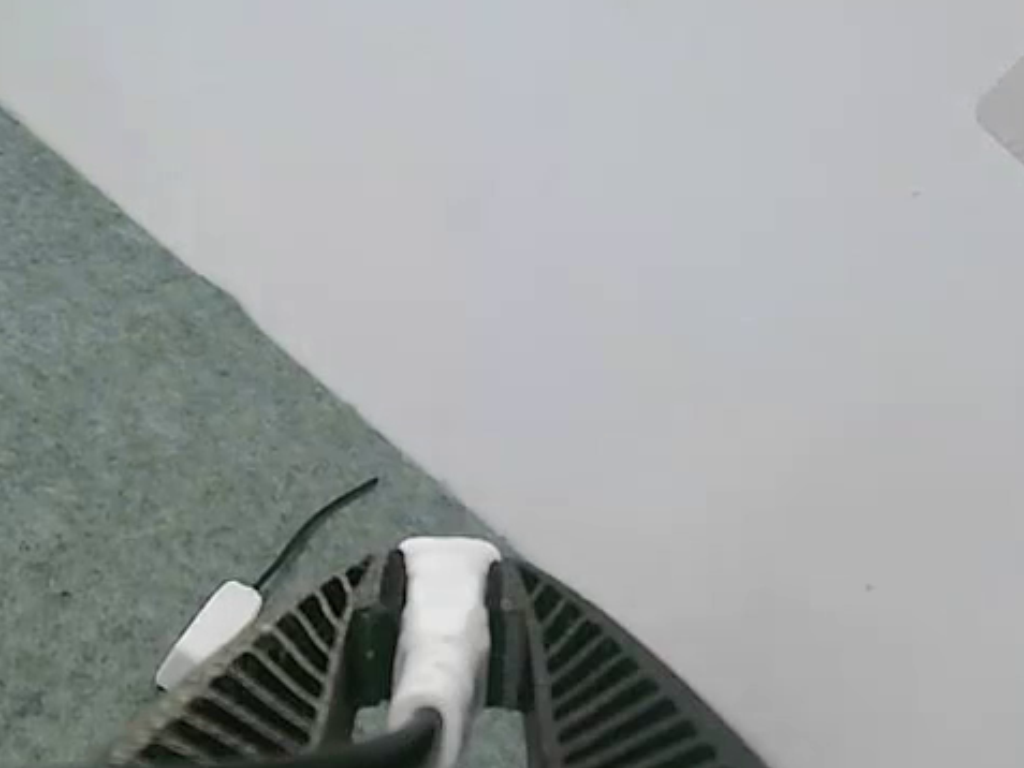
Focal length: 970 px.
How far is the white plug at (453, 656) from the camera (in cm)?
11.5
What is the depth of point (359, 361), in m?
0.58
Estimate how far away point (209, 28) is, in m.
0.55
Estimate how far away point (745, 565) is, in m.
0.53
